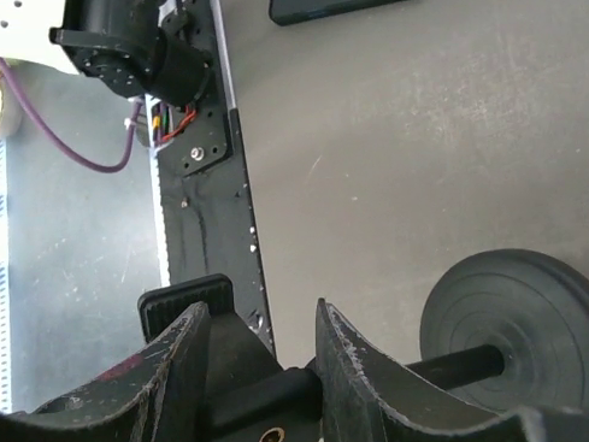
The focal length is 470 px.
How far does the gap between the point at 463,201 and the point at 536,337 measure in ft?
0.424

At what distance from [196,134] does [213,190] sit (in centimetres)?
6.4

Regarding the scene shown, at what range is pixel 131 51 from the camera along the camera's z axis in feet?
1.268

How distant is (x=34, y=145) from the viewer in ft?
2.291

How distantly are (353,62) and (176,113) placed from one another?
20.3 cm

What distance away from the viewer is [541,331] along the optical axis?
0.225m

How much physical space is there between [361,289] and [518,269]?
0.477 ft

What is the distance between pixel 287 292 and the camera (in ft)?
1.331

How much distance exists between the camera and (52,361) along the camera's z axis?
589 millimetres

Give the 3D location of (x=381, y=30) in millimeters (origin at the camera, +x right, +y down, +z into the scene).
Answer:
(70, -153, 393)

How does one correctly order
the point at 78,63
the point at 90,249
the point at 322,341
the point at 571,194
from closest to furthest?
the point at 322,341 → the point at 571,194 → the point at 78,63 → the point at 90,249

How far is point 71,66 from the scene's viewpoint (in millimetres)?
399

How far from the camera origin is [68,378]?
0.565m

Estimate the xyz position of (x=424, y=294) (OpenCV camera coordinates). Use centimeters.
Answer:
(9.3, 5.3, 33.9)

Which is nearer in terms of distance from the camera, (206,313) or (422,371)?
(206,313)

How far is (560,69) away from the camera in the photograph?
0.313m

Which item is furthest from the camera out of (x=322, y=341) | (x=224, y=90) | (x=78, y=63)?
(x=224, y=90)

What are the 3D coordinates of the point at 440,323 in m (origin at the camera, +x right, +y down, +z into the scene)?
(0.082, 0.058, 0.265)

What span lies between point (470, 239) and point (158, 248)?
12.57 inches

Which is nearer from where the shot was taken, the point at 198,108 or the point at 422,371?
the point at 422,371

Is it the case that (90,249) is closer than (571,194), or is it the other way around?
(571,194)

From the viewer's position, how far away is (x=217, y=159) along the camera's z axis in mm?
466

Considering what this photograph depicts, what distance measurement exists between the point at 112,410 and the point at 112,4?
0.390 m
